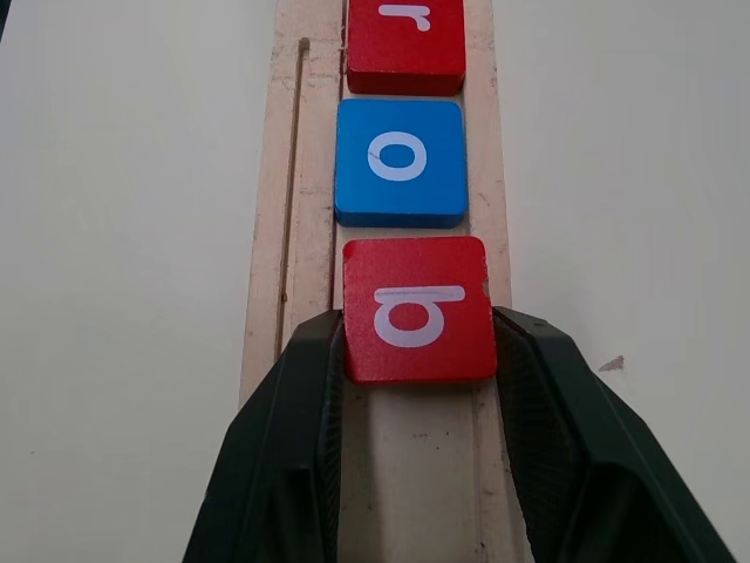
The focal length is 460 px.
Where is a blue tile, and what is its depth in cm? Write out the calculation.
Position in the image: (400, 149)
Endpoints: (336, 163), (464, 163)
Size in pixels = 464 - 336 = 128 px
Physical size ≈ 3.0 cm
Distance = focal length · physical size / size in pixels = 460 · 3.0 / 128 = 10.8 cm
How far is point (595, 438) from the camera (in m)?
0.062
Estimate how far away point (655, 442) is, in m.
0.062
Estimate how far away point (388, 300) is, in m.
0.093
